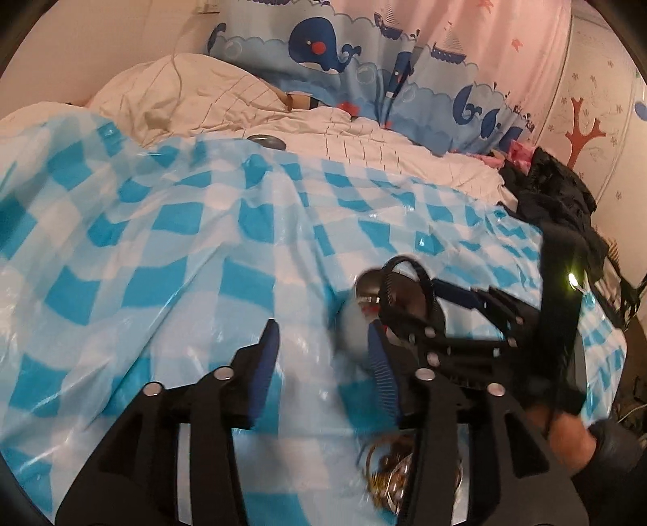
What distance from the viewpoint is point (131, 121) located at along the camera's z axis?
0.354 meters

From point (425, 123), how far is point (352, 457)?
107.6cm

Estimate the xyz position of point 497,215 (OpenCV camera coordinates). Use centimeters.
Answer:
(58.9, -16.1, 67.5)

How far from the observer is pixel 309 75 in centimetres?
75.8

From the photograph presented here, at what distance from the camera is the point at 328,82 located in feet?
2.559

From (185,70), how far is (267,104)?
1.019ft

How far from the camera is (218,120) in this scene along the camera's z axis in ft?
1.857

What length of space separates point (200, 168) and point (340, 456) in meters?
0.424

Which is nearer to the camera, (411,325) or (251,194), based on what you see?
(411,325)

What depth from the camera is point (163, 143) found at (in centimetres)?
36.4

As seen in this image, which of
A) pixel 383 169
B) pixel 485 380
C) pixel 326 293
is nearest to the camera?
pixel 485 380

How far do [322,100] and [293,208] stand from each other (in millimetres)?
761

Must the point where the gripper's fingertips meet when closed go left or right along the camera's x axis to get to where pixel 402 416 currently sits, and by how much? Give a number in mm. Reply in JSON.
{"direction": "right", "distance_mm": 25}

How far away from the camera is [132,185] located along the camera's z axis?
11.85 inches

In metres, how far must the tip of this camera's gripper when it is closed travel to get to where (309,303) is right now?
0.116

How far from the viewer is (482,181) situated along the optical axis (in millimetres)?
793

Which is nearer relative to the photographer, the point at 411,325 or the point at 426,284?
the point at 411,325

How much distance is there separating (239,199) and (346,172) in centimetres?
32.0

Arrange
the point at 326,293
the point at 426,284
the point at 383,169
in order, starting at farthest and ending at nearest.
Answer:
1. the point at 383,169
2. the point at 326,293
3. the point at 426,284

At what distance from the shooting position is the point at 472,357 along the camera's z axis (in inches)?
4.64

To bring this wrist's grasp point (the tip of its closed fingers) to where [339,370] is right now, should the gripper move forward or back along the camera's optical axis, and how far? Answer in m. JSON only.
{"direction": "forward", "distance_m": 0.074}

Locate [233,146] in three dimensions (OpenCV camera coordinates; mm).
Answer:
(-146, -193, 362)

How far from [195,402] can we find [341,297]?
0.210 meters

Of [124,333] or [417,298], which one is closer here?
[124,333]

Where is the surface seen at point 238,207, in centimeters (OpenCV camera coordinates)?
(-9.7, -6.6, 27.7)

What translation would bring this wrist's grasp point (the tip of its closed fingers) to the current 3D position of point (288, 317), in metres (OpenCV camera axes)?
(-0.030, 0.014, 0.093)

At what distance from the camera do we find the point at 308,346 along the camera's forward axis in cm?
21.1
